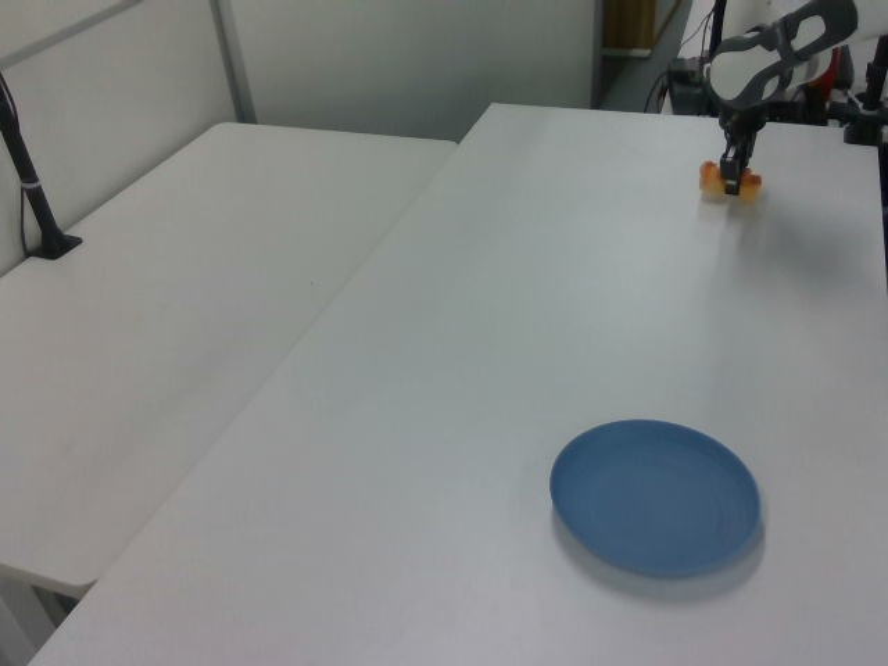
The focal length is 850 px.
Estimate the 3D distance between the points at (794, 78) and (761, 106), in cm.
15.1
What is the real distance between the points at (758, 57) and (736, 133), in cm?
24.7
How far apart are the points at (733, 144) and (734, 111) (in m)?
0.059
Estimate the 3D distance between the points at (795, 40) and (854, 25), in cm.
7.6
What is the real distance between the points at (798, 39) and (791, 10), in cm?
16.5
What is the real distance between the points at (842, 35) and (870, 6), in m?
0.043
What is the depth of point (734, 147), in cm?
140.0
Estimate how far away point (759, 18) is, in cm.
124.4
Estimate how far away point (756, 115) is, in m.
1.361
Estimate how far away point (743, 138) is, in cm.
139.4
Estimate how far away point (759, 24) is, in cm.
124.9
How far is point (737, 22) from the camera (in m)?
1.264
